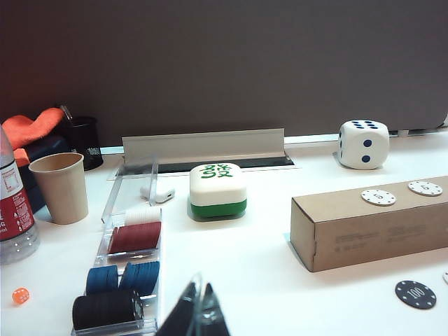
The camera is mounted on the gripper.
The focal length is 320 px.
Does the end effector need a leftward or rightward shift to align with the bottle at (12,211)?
Left, judging by the image.
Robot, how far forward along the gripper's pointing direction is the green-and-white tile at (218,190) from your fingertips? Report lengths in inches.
12.9 in more.
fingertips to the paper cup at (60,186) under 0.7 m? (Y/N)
Y
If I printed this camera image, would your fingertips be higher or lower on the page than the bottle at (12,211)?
In the camera image, the fingertips appear lower than the bottle at (12,211).
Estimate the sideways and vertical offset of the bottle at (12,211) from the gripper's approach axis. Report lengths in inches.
Aligning the claw with the bottle at (12,211) in the gripper frame takes 10.2 in to the left and 6.1 in down.
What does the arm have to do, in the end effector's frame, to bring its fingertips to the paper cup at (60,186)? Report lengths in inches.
Using the gripper's own axes, the move from the fingertips to the paper cup at (60,186) is 9.4 in to the left, 6.6 in down and 12.8 in forward.
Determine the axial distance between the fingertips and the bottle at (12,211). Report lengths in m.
Roughly 0.250 m ahead of the tips.
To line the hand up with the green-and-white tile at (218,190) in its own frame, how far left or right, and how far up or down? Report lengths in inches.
Move the gripper 0.5 in to the left and 6.8 in down.
